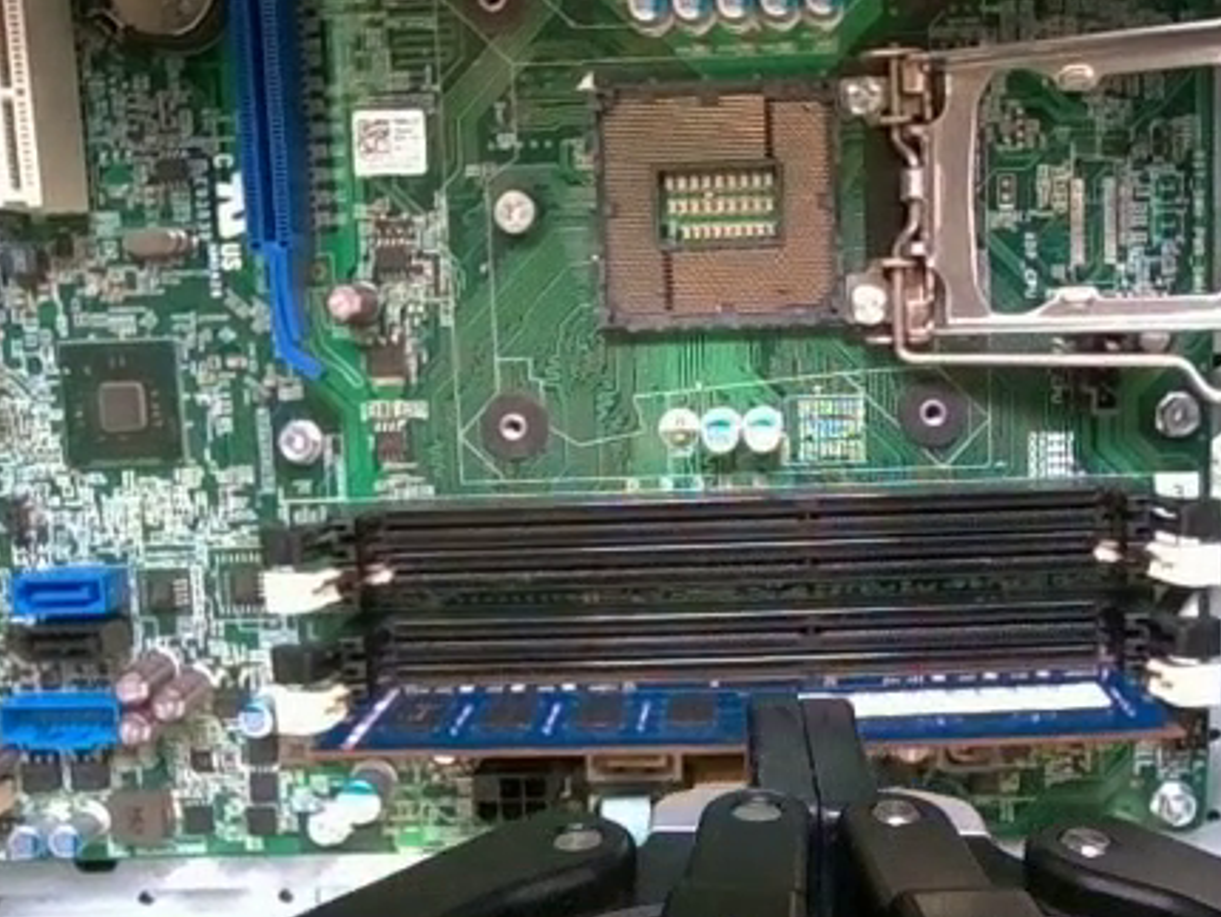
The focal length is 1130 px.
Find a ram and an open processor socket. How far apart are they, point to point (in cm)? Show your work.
Ram: pixel (549, 714), depth ≈ 18.8 cm
Open processor socket: pixel (719, 205), depth ≈ 19.6 cm
Difference across the image ≈ 9.1 cm
Depth difference = 19.6 - 18.8 = 0.8 cm
Distance = sqrt(difference across the image^2 + depth difference^2) = sqrt(9.1^2 + 0.8^2) = 9.1 cm
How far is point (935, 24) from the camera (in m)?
0.193
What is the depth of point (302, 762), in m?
0.207
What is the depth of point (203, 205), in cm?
19.9
